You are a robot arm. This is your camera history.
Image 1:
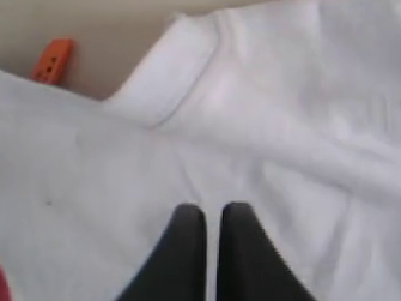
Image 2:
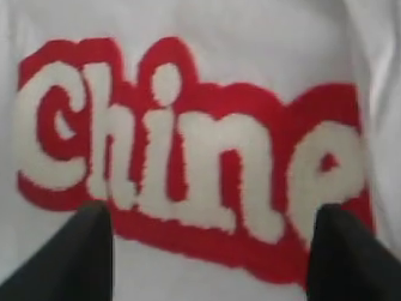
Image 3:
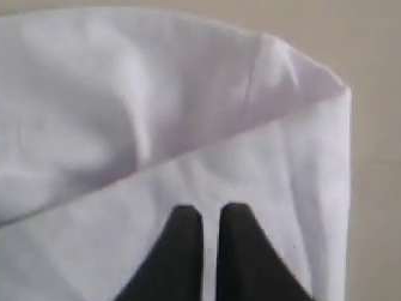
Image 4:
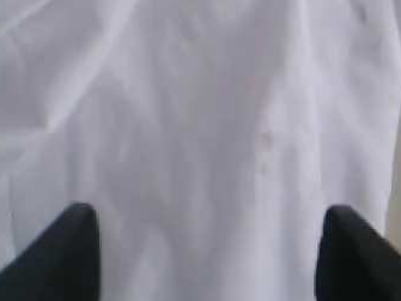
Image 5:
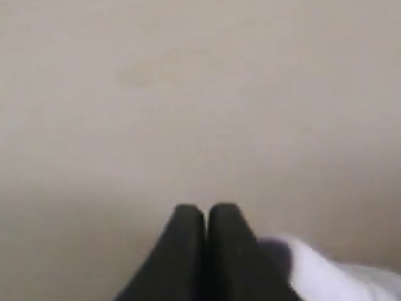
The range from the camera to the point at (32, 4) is 15.7 cm.
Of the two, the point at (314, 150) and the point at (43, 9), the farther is the point at (43, 9).
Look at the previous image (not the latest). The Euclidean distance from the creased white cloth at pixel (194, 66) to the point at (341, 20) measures 4.9 cm.
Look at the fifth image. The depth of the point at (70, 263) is 14.7 cm.
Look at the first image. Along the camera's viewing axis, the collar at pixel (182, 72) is 16.2 cm out.
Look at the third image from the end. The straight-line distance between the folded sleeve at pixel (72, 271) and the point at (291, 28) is 9.3 cm.
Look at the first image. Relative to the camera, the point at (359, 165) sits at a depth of 16.9 cm.
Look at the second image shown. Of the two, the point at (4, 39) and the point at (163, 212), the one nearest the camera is the point at (163, 212).
